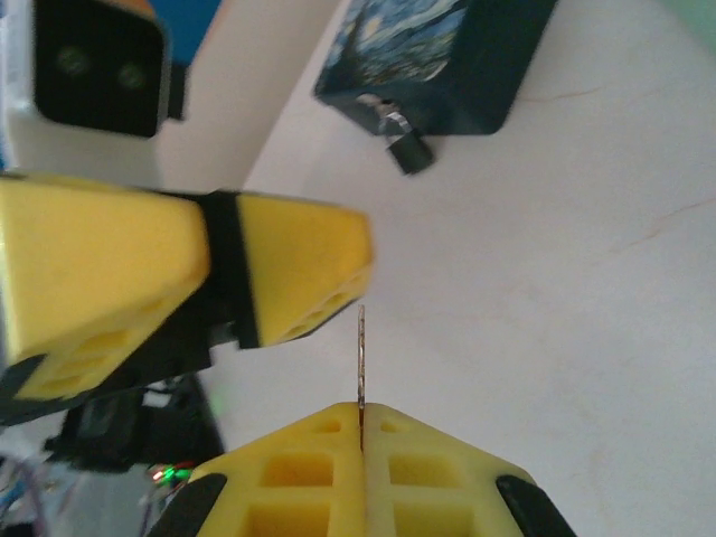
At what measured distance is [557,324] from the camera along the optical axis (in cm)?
24.2

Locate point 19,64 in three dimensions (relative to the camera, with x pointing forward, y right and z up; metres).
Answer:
(0.129, -0.100, 0.061)

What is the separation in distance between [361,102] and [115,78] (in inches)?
9.71

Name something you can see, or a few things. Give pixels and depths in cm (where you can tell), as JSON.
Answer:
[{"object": "key", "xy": [361, 352]}, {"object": "blue tin", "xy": [448, 56], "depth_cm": 27.5}, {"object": "padlock", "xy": [408, 151], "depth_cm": 36.2}]

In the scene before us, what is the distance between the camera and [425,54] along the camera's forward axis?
0.29 meters

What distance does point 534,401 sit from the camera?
0.24 metres

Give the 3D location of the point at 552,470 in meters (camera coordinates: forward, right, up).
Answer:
(0.220, 0.099, -0.102)

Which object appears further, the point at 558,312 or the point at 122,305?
the point at 558,312

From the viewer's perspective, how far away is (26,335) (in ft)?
0.24

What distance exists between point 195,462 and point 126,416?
0.10 metres

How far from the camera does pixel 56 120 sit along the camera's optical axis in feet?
0.45

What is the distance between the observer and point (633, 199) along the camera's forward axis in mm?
233

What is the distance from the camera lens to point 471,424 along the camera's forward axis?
261 millimetres

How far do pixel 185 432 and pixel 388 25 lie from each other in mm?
445

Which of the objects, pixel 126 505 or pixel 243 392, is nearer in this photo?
pixel 243 392

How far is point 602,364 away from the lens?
8.60 inches

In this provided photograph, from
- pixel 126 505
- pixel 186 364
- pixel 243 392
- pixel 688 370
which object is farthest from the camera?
pixel 126 505

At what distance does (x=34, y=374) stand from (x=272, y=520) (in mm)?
59
